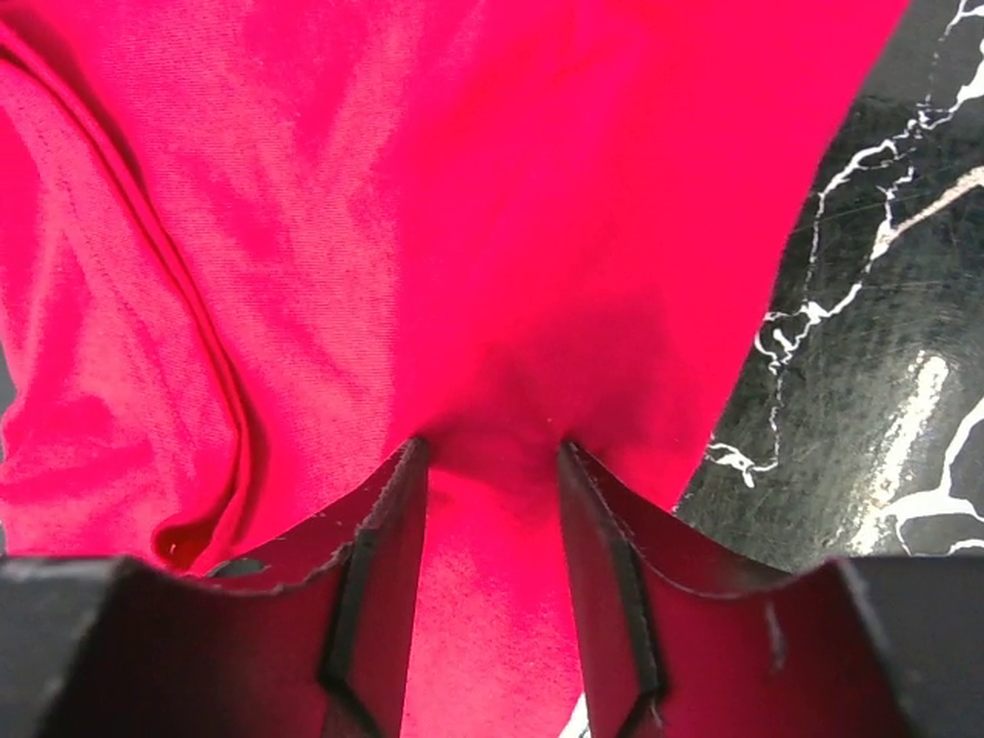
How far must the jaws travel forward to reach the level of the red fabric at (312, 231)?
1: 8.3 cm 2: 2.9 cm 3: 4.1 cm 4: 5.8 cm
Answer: 3
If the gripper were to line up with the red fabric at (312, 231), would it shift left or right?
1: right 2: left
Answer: 2
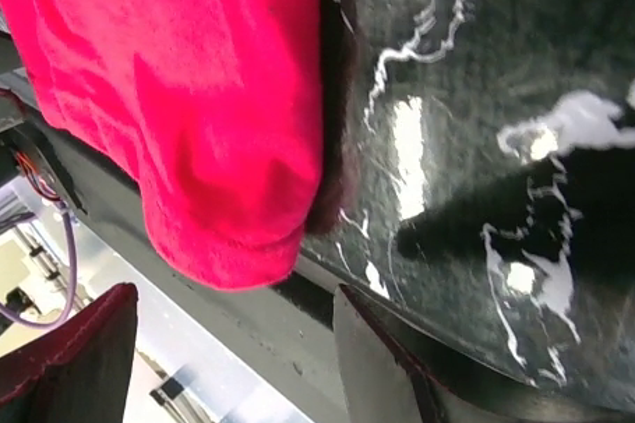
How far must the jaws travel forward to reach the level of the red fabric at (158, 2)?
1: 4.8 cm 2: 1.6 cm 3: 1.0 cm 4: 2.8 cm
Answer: 1
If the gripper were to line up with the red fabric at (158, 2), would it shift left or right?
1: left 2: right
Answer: 1
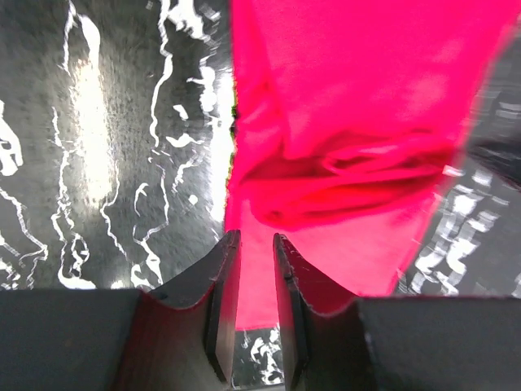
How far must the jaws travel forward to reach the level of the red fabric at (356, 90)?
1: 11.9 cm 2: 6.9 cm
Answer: 1
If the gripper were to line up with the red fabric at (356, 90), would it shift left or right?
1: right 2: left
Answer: 1
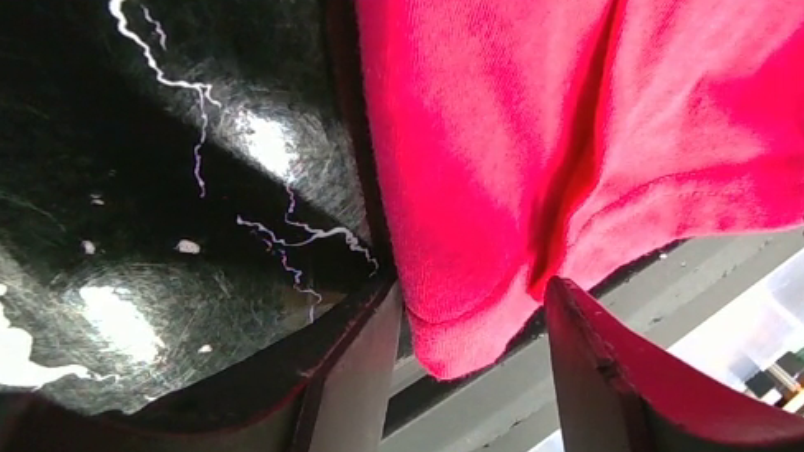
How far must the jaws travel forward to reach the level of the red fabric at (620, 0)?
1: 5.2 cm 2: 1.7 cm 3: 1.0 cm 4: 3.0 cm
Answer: 4
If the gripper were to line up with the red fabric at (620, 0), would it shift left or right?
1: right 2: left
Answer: 1
